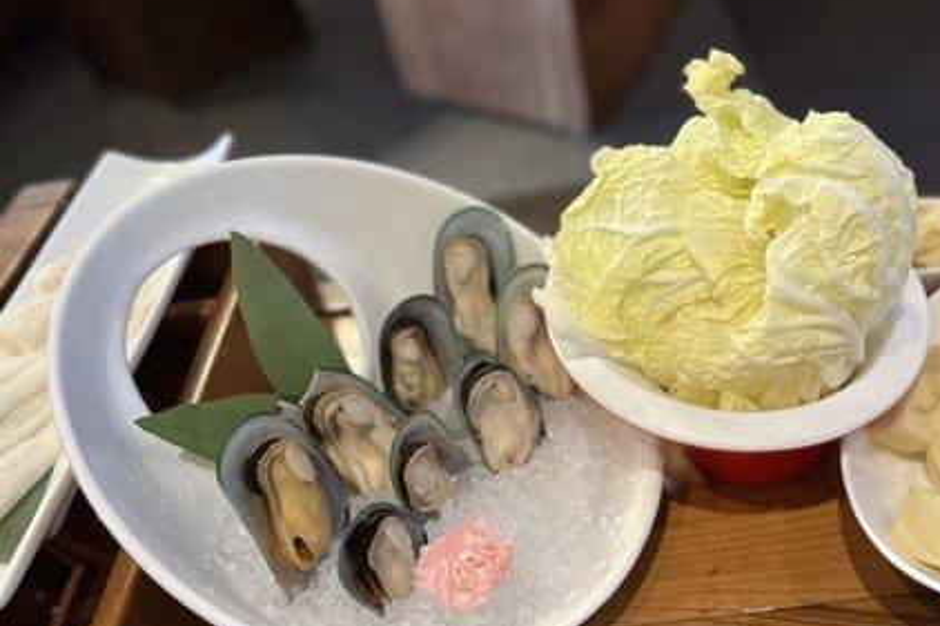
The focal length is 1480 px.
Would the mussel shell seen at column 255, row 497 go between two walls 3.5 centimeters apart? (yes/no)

no

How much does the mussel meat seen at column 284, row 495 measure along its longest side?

7.7 centimeters

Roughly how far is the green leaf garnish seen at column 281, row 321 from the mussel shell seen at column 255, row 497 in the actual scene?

9.4 centimeters

